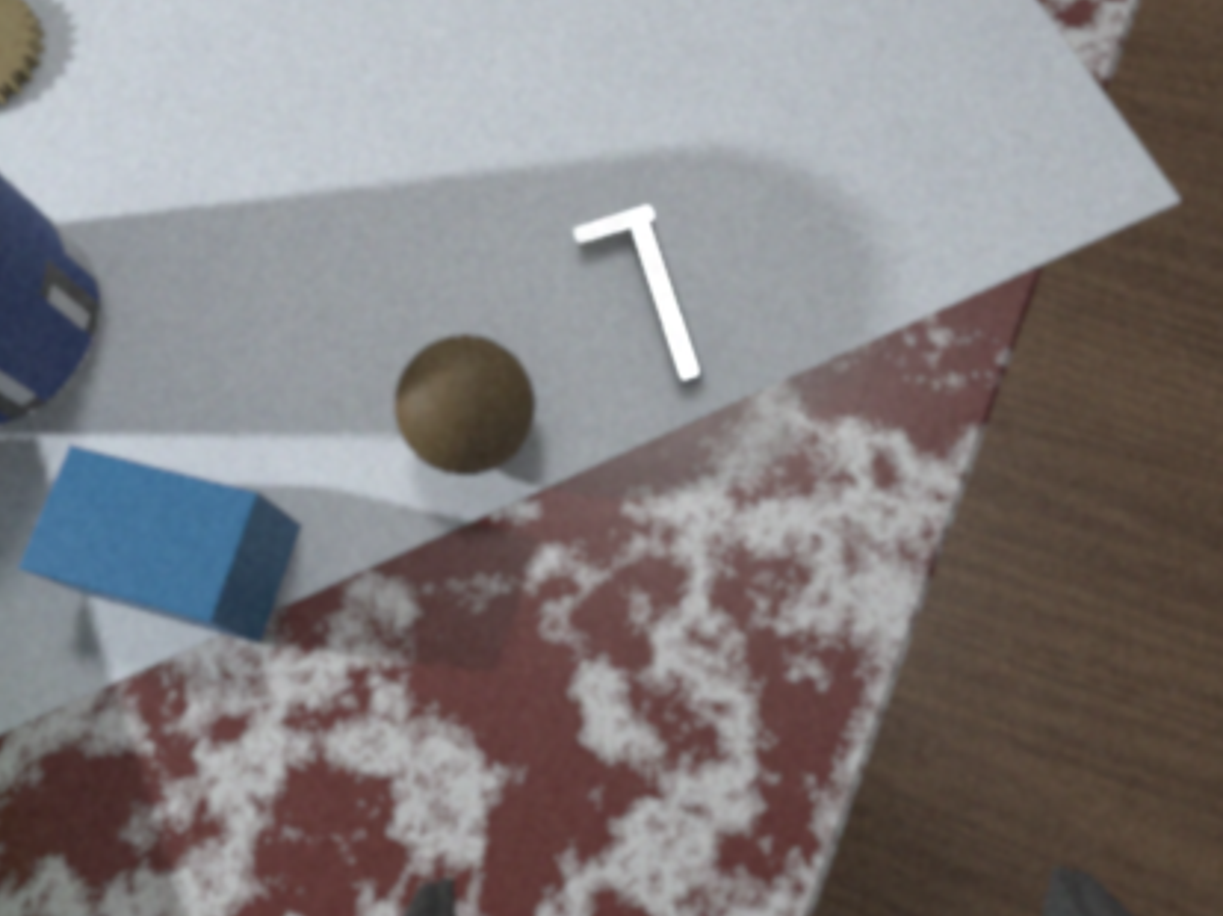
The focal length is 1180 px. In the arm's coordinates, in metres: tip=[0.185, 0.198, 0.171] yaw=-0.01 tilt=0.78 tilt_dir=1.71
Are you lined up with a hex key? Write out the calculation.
Hex key: pixel (654, 285)
Spot straight below the gripper: (744, 874)
Offset right in the picture: about -0.016 m
Offset up in the picture: about 0.166 m
Picture right, in the arm's axes = (cos(yaw), sin(yaw)) = (cos(-0.01), sin(-0.01)) = (1.000, -0.010)
Picture up, in the arm's axes = (-sin(yaw), cos(yaw)) = (0.010, 1.000)
Move = offset right * picture right + offset up * picture up = -0.016 * (1.000, -0.010) + 0.166 * (0.010, 1.000) = (-0.014, 0.166) m
Goal = tip + move = (0.185, 0.198) + (-0.014, 0.166) = (0.171, 0.364) m
Length of the move = sqrt((-0.014)^2 + 0.166^2) = 0.167 m
Lined up (within 0.02 m)? 0.167 >= 0.02, so no
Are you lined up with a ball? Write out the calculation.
Ball: pixel (465, 406)
Spot straight below the gripper: (744, 874)
Offset right in the picture: about -0.065 m
Offset up in the picture: about 0.119 m
Picture right, in the arm's axes = (cos(yaw), sin(yaw)) = (cos(-0.01), sin(-0.01)) = (1.000, -0.010)
Picture up, in the arm's axes = (-sin(yaw), cos(yaw)) = (0.010, 1.000)
Move = offset right * picture right + offset up * picture up = -0.065 * (1.000, -0.010) + 0.119 * (0.010, 1.000) = (-0.064, 0.120) m
Goal = tip + move = (0.185, 0.198) + (-0.064, 0.120) = (0.121, 0.318) m
Length of the move = sqrt((-0.064)^2 + 0.120^2) = 0.136 m
Lined up (within 0.02 m)? 0.136 >= 0.02, so no
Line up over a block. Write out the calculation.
Block: pixel (163, 542)
Spot straight below the gripper: (744, 874)
Offset right in the picture: about -0.149 m
Offset up in the picture: about 0.088 m
Picture right, in the arm's axes = (cos(yaw), sin(yaw)) = (cos(-0.01), sin(-0.01)) = (1.000, -0.010)
Picture up, in the arm's axes = (-sin(yaw), cos(yaw)) = (0.010, 1.000)
Move = offset right * picture right + offset up * picture up = -0.149 * (1.000, -0.010) + 0.088 * (0.010, 1.000) = (-0.148, 0.089) m
Goal = tip + move = (0.185, 0.198) + (-0.148, 0.089) = (0.037, 0.287) m
Length of the move = sqrt((-0.148)^2 + 0.089^2) = 0.173 m
Lined up before moving (within 0.02 m)? 0.173 >= 0.02, so no
